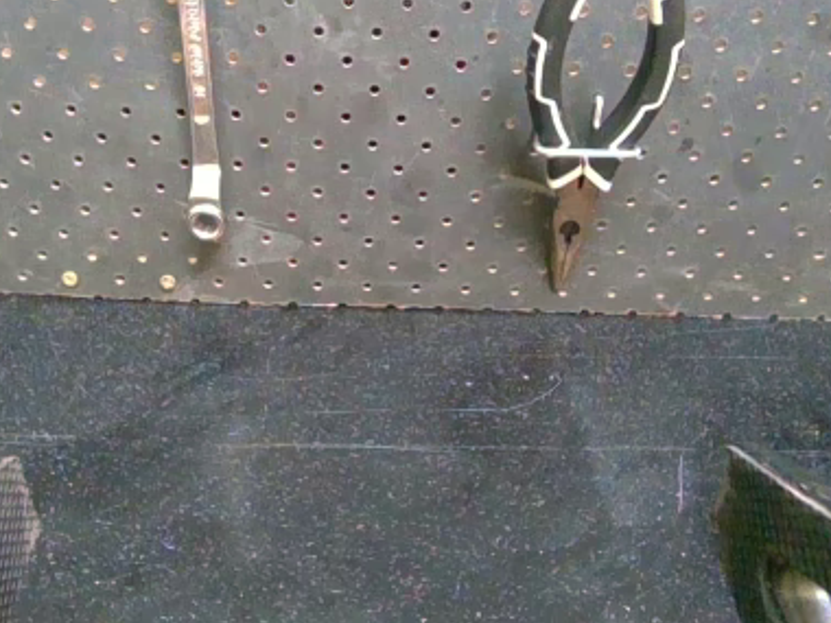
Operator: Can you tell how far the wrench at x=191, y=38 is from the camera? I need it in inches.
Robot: 12.2
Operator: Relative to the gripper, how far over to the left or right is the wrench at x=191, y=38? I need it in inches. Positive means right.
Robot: -3.5
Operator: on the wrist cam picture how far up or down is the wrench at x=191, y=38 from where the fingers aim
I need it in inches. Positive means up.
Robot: +0.5
